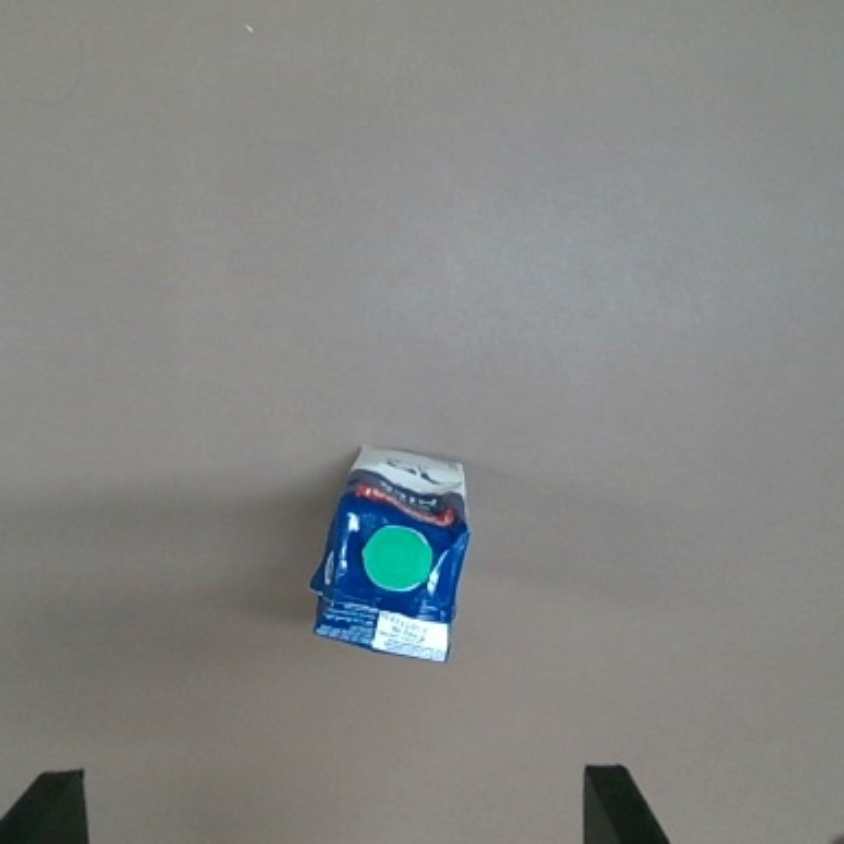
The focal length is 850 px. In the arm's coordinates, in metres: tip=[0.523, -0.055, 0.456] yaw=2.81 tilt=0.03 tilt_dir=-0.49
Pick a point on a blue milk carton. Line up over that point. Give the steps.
Blue milk carton: pixel (382, 581)
Spot straight below the gripper: (381, 536)
Error right in the picture ≈ 0.001 m
Error up in the picture ≈ -0.022 m
Picture right, in the arm's axes = (cos(yaw), sin(yaw)) = (cos(2.81), sin(2.81)) = (-0.946, 0.326)
Picture up, in the arm's axes = (-sin(yaw), cos(yaw)) = (-0.326, -0.946)
Move = error right · picture right + error up · picture up = 0.001 · (-0.946, 0.326) + (-0.022) · (-0.326, -0.946) = (0.006, 0.021) m
Target = tip + move = (0.523, -0.055) + (0.006, 0.021) = (0.529, -0.034) m
Length of the move = √(0.006² + 0.021²) = 0.022 m
Lined up before the move (within 0.02 m)? 0.022 ≥ 0.02, so no
